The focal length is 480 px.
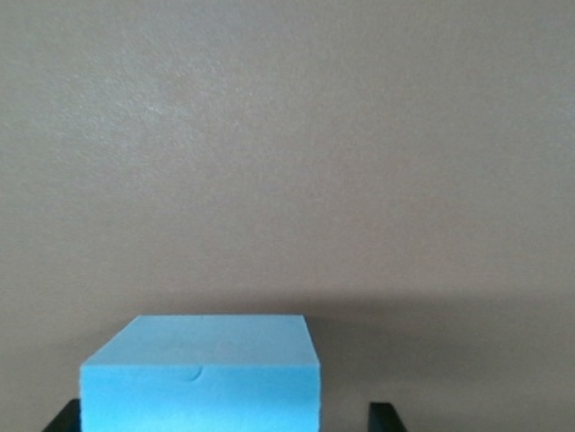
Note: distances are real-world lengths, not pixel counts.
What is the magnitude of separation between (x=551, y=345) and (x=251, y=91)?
0.15m

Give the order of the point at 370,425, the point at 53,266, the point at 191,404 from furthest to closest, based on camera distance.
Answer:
the point at 53,266, the point at 370,425, the point at 191,404

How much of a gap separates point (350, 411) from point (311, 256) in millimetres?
60

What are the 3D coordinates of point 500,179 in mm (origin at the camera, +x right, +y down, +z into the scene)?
(78, -13, 177)

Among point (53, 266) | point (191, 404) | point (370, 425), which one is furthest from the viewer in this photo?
point (53, 266)

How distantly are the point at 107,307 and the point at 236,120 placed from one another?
83 millimetres

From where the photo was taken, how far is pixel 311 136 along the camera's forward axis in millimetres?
174

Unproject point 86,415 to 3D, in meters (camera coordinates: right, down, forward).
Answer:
(-0.049, 0.049, 0.110)

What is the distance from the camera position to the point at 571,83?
178 millimetres

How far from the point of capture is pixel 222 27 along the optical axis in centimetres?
17.3

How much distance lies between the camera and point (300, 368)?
0.11 m

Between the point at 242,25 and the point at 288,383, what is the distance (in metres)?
0.13

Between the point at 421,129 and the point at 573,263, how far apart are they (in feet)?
0.25

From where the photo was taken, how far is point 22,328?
168mm

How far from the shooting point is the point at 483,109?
0.18 metres

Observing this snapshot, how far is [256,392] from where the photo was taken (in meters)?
0.11

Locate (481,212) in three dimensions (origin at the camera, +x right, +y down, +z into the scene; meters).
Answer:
(0.071, -0.001, 0.176)

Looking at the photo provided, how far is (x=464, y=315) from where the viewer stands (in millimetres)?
176

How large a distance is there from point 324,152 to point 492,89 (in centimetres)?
6.5

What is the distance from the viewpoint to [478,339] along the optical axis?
0.578 ft

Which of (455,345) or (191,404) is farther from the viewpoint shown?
(455,345)
